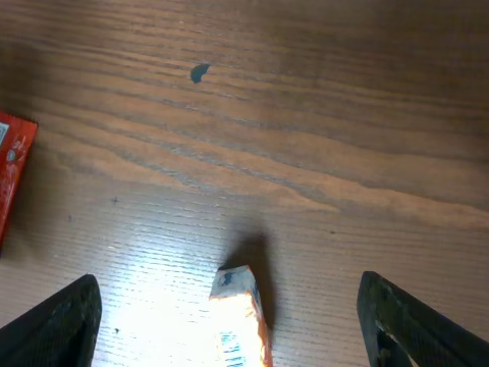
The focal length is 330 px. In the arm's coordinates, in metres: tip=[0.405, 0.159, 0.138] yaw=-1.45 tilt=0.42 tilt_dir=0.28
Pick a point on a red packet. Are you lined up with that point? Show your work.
Red packet: at (10, 130)
Where the gripper would land: (239, 227)
Gap right in the picture: about -0.173 m
Gap up in the picture: about 0.071 m
Picture right, in the arm's axes = (cos(yaw), sin(yaw)) = (cos(-1.45), sin(-1.45)) = (0.121, -0.993)
Picture up, in the arm's axes = (-sin(yaw), cos(yaw)) = (0.993, 0.121)
Move = gap right * picture right + gap up * picture up = -0.173 * (0.121, -0.993) + 0.071 * (0.993, 0.121) = (0.050, 0.180) m
New position = tip + move = (0.405, 0.159) + (0.050, 0.180) = (0.455, 0.339) m
Distance to move = sqrt(0.050^2 + 0.180^2) = 0.187 m
Lined up (within 0.02 m)? 0.187 >= 0.02, so no
